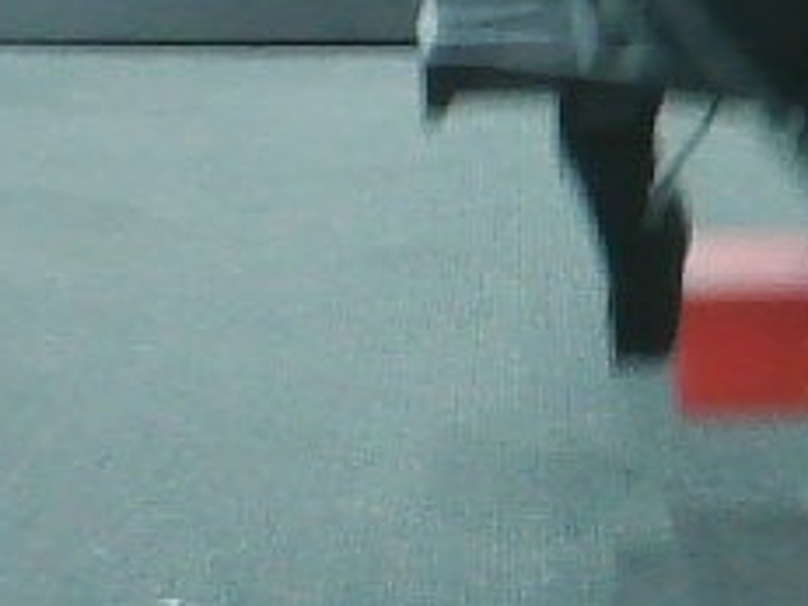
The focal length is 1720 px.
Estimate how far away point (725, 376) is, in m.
0.417
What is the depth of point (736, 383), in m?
0.417
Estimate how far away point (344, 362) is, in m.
0.565
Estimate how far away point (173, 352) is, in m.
0.579
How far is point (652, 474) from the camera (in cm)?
46.9
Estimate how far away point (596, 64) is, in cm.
37.8
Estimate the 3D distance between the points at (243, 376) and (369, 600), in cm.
16.8
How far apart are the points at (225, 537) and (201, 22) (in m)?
0.740
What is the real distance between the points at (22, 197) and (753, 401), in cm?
45.3
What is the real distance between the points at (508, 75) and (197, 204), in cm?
39.4
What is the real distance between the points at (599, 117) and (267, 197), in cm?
41.8
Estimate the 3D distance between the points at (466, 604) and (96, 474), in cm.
13.2
